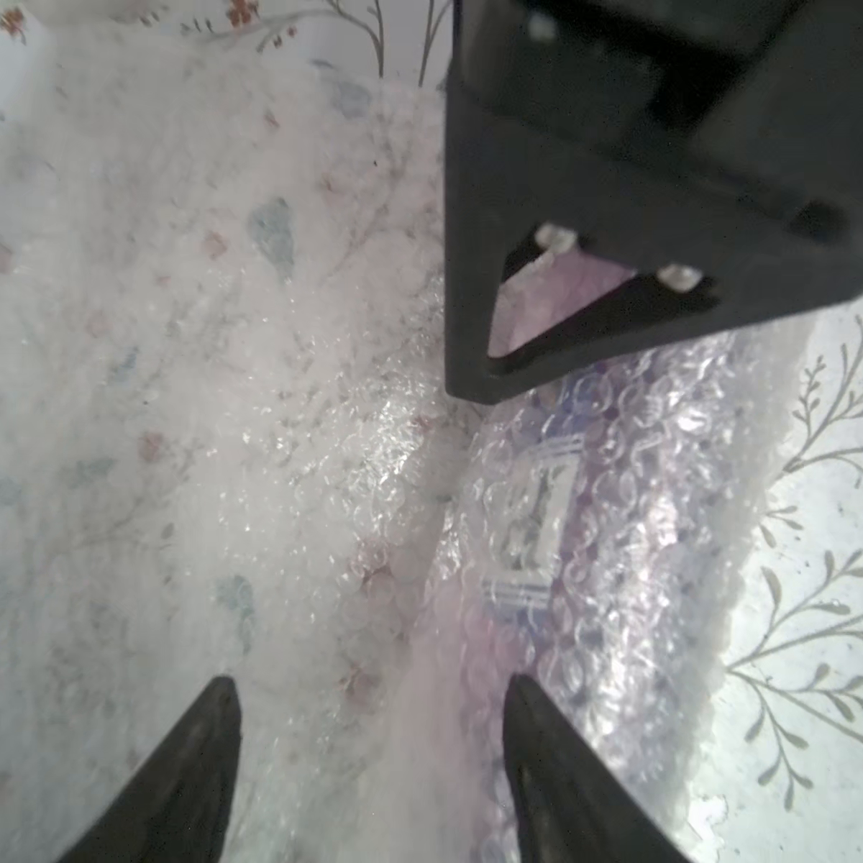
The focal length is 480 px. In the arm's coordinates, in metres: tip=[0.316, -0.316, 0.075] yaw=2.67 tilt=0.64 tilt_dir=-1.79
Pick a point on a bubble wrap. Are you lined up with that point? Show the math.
Bubble wrap: at (170, 375)
Where the gripper would land if it went straight down: (415, 624)
Error right in the image ≈ -0.091 m
Error up in the image ≈ 0.080 m
Image right, in the arm's axes = (cos(yaw), sin(yaw)) = (cos(2.67), sin(2.67)) = (-0.891, 0.454)
Image up, in the arm's axes = (-sin(yaw), cos(yaw)) = (-0.454, -0.891)
Move = error right × image right + error up × image up = -0.091 × (-0.891, 0.454) + 0.080 × (-0.454, -0.891) = (0.045, -0.113) m
Goal = tip + move = (0.316, -0.316) + (0.045, -0.113) = (0.361, -0.429) m
Distance to move = √(0.045² + (-0.113)²) = 0.122 m
Lined up (within 0.02 m)? 0.122 ≥ 0.02, so no
